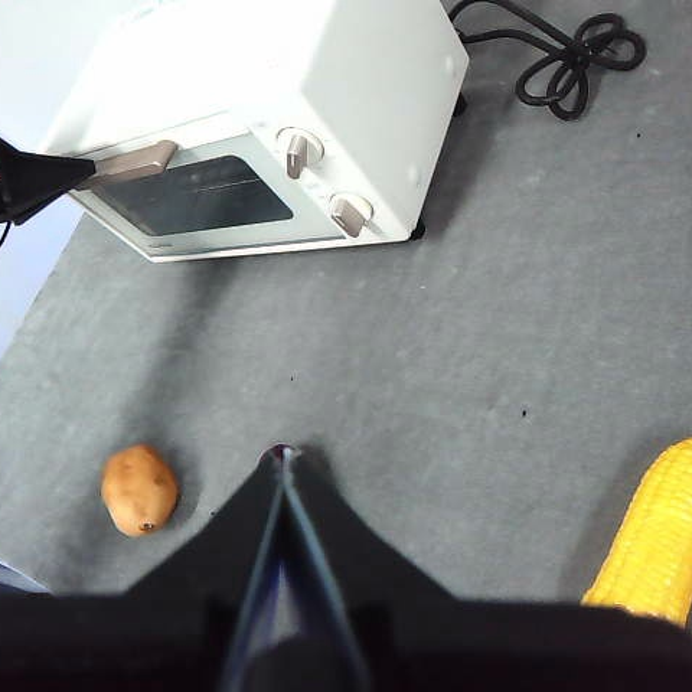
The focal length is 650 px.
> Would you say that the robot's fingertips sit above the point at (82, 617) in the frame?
Yes.
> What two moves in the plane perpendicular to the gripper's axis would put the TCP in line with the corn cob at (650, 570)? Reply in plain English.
Aligning the claw with the corn cob at (650, 570) in the gripper frame takes 18.0 centimetres right and 15.0 centimetres down.
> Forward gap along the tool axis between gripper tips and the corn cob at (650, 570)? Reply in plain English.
The forward distance from the fingertips along the approach axis to the corn cob at (650, 570) is 14.6 centimetres.
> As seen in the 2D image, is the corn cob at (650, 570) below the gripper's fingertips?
Yes.
